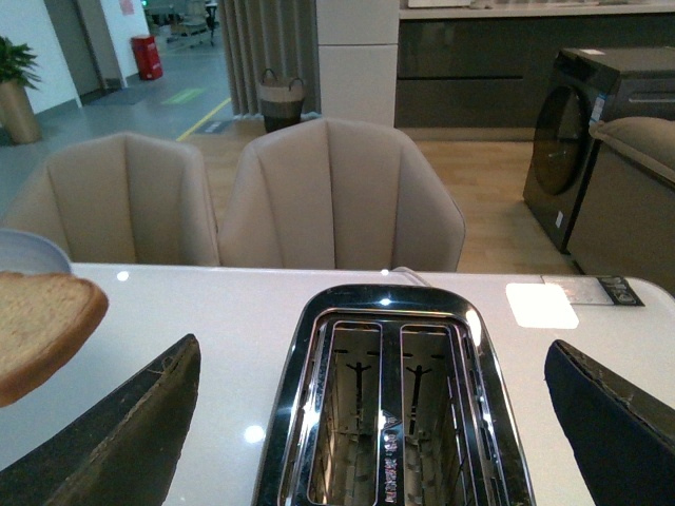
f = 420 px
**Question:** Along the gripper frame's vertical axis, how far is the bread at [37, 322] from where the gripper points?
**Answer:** 8.1 centimeters down

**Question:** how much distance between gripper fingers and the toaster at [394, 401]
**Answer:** 19.1 centimeters

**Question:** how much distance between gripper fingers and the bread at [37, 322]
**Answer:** 22.6 centimeters

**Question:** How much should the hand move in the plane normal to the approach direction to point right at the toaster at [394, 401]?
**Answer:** 2.9 centimeters to the right / 15.0 centimeters down

